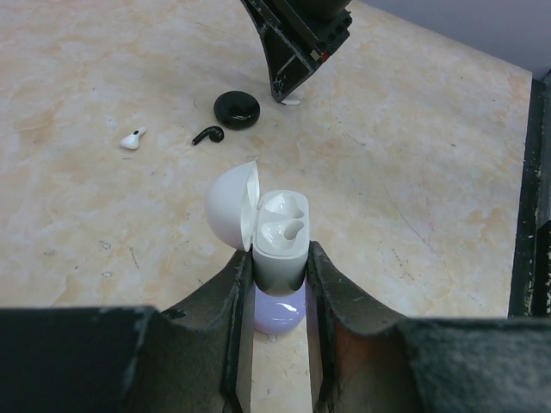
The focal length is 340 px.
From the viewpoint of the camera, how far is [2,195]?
27.0 centimetres

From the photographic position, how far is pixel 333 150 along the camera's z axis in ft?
1.194

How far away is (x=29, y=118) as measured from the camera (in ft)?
1.051

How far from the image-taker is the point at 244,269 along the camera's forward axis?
110 mm

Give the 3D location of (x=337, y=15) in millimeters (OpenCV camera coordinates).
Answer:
(53, -177, 308)

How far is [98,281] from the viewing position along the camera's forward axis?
24.3 centimetres

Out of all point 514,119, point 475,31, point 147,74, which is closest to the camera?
point 147,74

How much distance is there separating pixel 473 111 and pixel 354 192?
252 mm

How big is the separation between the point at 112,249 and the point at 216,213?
18.2cm

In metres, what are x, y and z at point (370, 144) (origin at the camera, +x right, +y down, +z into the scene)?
(0.102, -0.071, 0.379)

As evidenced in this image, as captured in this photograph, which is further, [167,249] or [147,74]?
[147,74]

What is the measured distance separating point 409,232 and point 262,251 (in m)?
0.238

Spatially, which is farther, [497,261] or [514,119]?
[514,119]

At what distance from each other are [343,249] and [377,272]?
0.035m

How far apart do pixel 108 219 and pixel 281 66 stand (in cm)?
22.2

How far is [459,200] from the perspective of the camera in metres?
0.351

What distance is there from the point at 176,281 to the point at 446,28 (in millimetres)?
642

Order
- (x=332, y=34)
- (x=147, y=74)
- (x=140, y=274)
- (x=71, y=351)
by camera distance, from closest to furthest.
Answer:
(x=71, y=351) → (x=140, y=274) → (x=332, y=34) → (x=147, y=74)

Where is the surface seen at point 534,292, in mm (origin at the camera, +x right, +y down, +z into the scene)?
(236, 80, 309)

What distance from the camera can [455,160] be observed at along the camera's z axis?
1.272ft

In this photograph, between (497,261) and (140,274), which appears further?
(497,261)

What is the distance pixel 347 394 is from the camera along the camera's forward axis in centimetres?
6.1

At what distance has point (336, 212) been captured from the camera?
316mm
